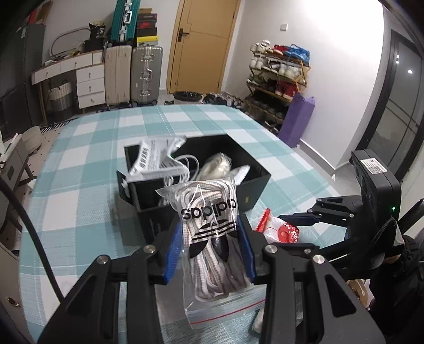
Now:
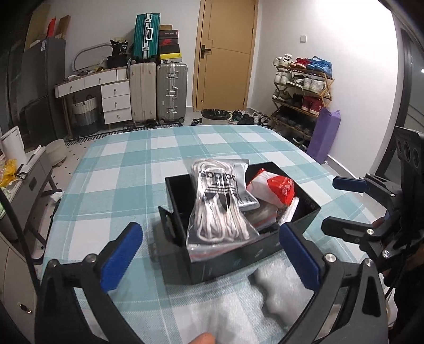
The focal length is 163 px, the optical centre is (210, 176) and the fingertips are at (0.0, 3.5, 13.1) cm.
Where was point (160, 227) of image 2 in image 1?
[118, 191]
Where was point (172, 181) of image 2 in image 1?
[130, 150]
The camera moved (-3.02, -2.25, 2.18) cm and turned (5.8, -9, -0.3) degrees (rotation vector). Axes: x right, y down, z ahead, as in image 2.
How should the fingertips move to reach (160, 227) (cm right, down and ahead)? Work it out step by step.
Same point in image 1: (118, 191)
Lens distortion: too large to triangulate
Estimated depth ≈ 22.7 cm
Right of the camera ≈ -7.4 cm
Down from the camera ≈ 7.7 cm
Offset = (right, down, depth) − fingertips = (-7.4, 7.7, 22.7) − (0.0, 3.5, 13.1) = (-7.4, 4.2, 9.6) cm
Is that point where the fingertips would close? no
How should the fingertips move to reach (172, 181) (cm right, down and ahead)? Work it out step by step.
Same point in image 1: (130, 150)
Lens distortion: too large to triangulate
Estimated depth ≈ 20.9 cm
Right of the camera = (x − centre x) × depth ÷ focal length = (172 − 210) × 20.9 ÷ 163 = -4.9 cm
Down from the camera = (y − centre y) × depth ÷ focal length = (181 − 176) × 20.9 ÷ 163 = 0.6 cm
Offset = (right, down, depth) − fingertips = (-4.9, 0.6, 20.9) − (0.0, 3.5, 13.1) = (-4.9, -2.9, 7.8) cm
Is that point where the fingertips would close? no
